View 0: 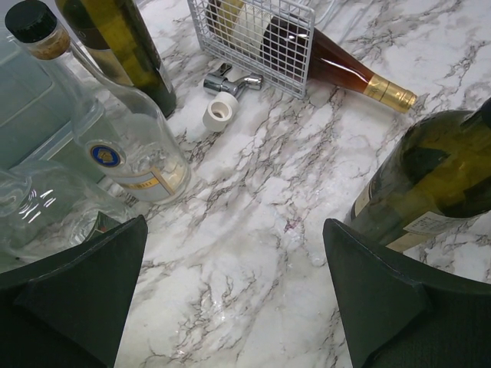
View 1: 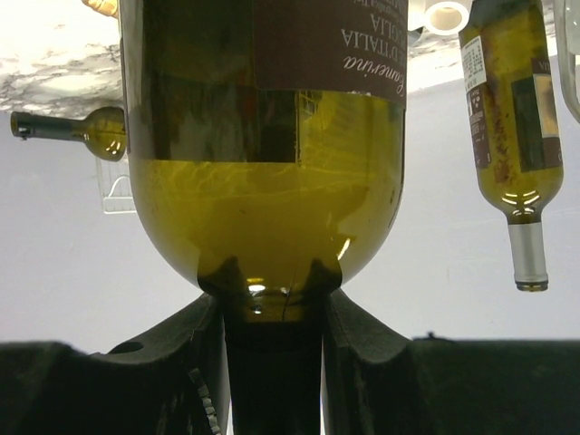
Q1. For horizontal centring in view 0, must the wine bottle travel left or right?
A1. left

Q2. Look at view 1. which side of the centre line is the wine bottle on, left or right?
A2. right

